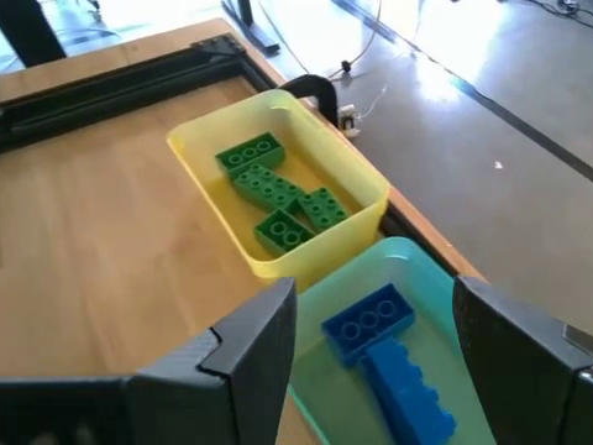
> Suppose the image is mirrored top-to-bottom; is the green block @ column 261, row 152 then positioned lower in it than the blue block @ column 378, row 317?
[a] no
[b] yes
b
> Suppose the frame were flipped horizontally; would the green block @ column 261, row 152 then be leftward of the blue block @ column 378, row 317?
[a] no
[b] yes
a
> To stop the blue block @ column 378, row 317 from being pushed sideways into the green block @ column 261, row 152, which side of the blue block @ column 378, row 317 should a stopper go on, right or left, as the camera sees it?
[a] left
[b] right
a
